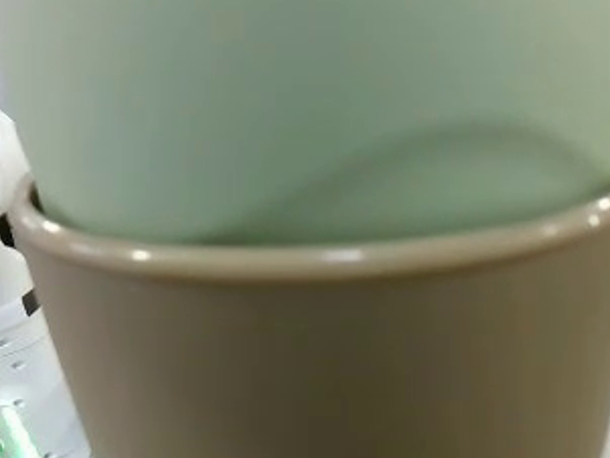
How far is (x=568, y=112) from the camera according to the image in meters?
0.06

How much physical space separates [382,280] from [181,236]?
0.060 feet

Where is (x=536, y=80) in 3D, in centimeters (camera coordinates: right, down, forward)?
(2.0, -1.3, 6.0)

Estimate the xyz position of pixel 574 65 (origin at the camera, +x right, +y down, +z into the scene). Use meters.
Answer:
(0.024, -0.015, 0.062)

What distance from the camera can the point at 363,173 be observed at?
61mm

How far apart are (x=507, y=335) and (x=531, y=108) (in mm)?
21

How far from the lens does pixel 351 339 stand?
6.2 cm

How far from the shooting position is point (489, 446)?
69mm

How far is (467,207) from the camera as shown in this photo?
63mm

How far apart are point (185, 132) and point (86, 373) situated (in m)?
0.03

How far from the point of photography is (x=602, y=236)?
0.07 metres

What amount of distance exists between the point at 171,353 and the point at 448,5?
0.129 ft

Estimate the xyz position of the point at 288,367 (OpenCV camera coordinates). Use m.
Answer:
(-0.001, 0.012, 0.064)

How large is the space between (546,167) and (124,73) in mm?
38

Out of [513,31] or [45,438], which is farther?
[45,438]

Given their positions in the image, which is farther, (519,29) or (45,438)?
(45,438)

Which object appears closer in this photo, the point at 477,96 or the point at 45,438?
the point at 477,96

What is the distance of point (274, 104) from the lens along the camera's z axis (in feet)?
0.19

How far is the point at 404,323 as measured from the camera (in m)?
0.06

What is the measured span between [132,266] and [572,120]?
42 mm

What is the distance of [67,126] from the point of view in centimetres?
6.5
